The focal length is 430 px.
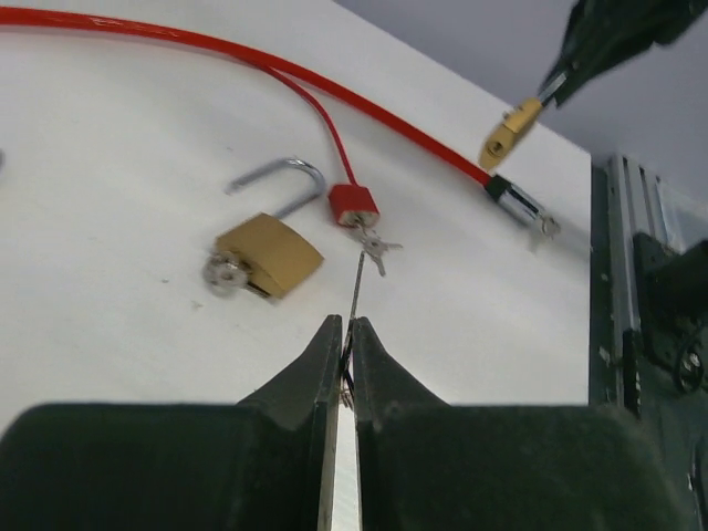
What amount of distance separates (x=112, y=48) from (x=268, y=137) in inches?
6.34

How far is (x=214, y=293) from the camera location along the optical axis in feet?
0.859

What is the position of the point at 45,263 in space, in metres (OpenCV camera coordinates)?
(-0.173, -0.004, 0.236)

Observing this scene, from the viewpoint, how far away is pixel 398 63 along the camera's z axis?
0.572 m

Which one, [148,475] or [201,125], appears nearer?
[148,475]

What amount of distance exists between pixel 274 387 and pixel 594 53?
229 millimetres

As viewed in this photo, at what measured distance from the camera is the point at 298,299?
0.281 metres

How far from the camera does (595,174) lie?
0.629 metres

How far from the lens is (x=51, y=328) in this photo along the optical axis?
0.217 metres

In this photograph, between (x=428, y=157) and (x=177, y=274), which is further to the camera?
(x=428, y=157)

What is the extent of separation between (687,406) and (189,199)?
1.387ft

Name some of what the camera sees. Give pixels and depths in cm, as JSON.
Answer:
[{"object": "thin key", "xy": [356, 290], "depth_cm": 30.3}]

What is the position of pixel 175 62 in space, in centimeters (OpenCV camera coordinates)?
(-16.9, -19.5, 39.7)

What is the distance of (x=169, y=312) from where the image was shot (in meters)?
0.245

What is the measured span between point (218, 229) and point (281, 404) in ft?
0.781

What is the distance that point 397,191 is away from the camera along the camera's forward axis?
0.393m

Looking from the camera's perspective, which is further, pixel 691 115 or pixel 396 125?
pixel 691 115

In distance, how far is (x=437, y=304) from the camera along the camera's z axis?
323 mm
